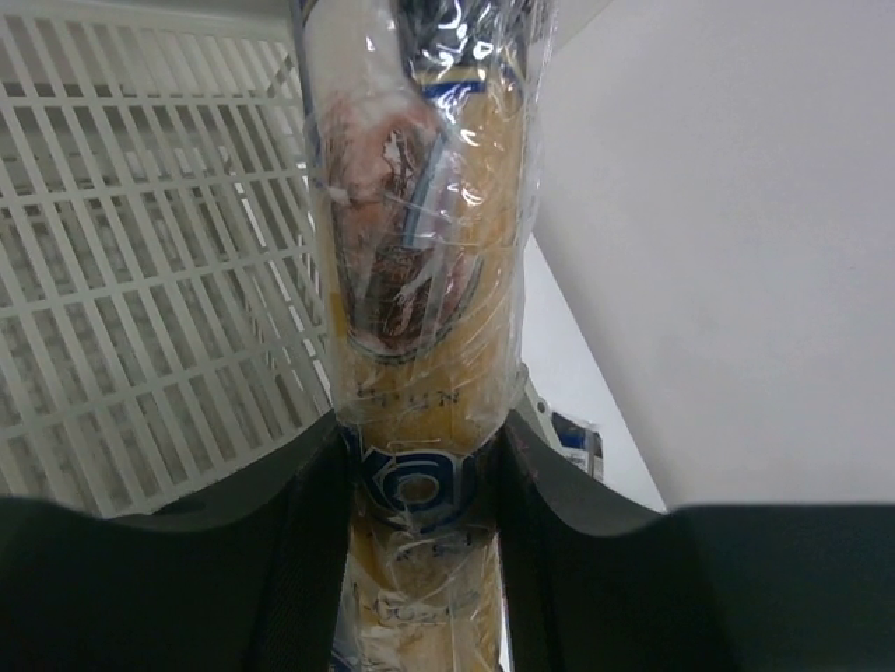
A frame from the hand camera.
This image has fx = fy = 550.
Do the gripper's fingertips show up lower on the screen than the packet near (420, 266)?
Yes.
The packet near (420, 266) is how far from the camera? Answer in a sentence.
The packet near (420, 266) is at a depth of 0.101 m.
